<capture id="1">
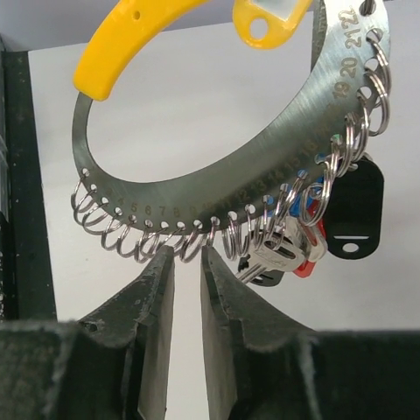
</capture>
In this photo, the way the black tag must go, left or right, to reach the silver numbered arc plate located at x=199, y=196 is left.
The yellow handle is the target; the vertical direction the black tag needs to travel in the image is up.
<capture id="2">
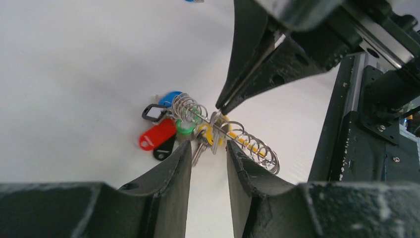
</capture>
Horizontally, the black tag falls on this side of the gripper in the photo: left
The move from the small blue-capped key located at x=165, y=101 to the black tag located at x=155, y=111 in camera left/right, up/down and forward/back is 0.9 centimetres left, 1.3 centimetres down and 1.7 centimetres back.
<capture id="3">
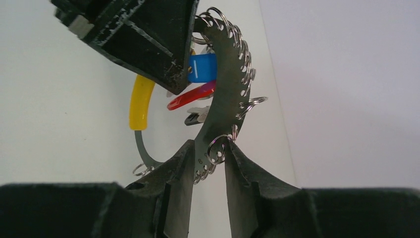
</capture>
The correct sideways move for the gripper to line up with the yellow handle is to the left.
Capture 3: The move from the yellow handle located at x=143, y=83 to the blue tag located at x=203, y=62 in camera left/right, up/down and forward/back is 4.3 centimetres right, 1.6 centimetres up and 0.1 centimetres forward.
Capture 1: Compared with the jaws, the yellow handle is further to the right in the image.
